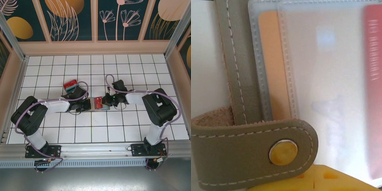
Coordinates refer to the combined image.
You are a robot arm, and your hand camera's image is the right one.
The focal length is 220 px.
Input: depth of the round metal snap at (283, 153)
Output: Looks like 6.9 cm.
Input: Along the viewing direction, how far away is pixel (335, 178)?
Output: It's 7.6 cm away.
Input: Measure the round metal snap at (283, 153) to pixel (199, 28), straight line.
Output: 5.0 cm
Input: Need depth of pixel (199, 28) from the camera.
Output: That's 7.5 cm.
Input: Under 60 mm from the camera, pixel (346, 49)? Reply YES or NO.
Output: NO.
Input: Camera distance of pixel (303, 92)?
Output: Its depth is about 8.5 cm.
